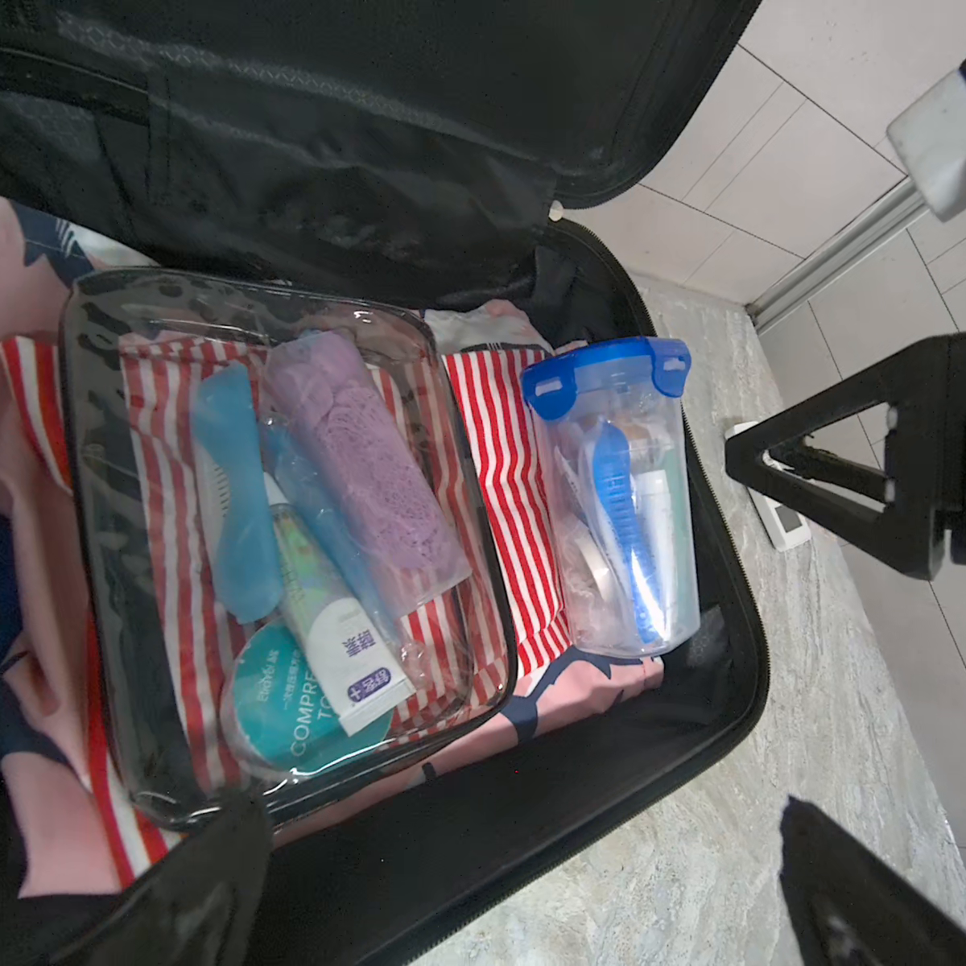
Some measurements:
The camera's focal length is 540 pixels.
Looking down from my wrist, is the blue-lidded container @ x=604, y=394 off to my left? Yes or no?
no
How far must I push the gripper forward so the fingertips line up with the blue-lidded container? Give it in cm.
23.0 cm
